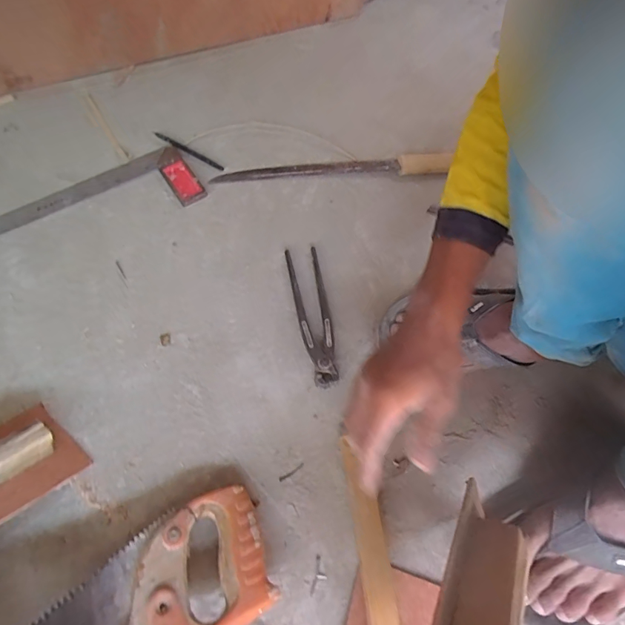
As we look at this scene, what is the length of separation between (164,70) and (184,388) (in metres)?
0.574

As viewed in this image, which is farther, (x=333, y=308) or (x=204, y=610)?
(x=333, y=308)

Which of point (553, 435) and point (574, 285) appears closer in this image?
point (574, 285)

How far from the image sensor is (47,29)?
0.666 meters

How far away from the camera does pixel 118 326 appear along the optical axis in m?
0.507

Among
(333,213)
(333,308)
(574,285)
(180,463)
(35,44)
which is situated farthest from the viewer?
(35,44)

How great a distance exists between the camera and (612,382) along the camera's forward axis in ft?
1.622

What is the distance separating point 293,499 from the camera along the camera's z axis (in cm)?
42.6

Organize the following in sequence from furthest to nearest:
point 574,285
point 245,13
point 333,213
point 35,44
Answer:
1. point 245,13
2. point 35,44
3. point 333,213
4. point 574,285

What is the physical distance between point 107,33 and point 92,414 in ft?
2.146

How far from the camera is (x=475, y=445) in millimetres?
455

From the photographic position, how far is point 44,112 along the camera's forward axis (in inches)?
25.51

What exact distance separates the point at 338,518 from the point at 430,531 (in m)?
0.093

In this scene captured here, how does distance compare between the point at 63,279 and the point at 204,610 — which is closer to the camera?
the point at 204,610

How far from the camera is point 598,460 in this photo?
0.449 metres

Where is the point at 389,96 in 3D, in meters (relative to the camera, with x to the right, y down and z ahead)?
(0.138, -0.385, 0.739)

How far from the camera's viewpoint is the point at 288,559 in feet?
1.312

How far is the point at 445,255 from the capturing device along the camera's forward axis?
14.38 inches

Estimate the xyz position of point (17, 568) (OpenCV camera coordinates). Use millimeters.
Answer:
(-278, 241, 390)

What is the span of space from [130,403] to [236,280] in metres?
0.194

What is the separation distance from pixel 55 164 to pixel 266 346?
43.2cm

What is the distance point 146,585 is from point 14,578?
14.7cm

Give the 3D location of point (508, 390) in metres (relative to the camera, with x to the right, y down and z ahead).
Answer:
(0.230, 0.091, 0.486)
